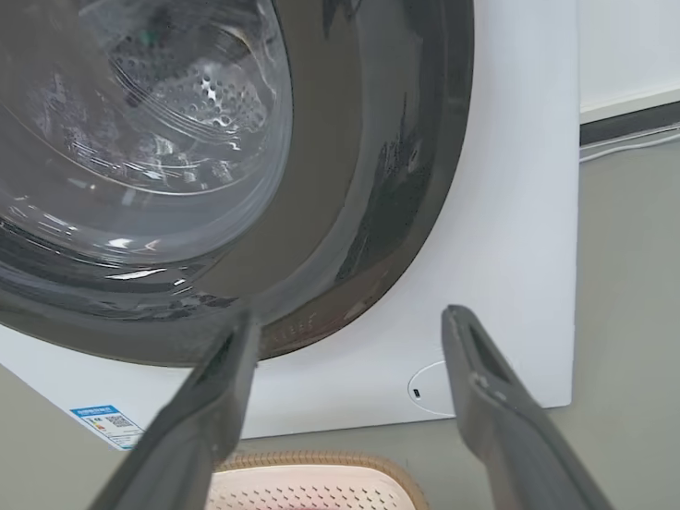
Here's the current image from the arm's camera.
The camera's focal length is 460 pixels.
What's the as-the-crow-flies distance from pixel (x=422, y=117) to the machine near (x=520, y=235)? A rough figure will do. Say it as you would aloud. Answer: thirteen centimetres
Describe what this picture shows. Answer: Two grey gripper fingers are in front of a white washing machine with a dark round door, and part of a pale pink basket with a tan rim shows at the bottom on a grey floor.
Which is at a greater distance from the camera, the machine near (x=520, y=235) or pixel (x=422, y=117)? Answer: the machine near (x=520, y=235)
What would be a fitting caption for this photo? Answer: A gripper reaches toward a white front-loading washing machine with a basket below it.
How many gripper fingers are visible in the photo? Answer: Two
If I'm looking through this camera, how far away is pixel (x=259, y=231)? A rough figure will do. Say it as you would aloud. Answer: thirty-two centimetres
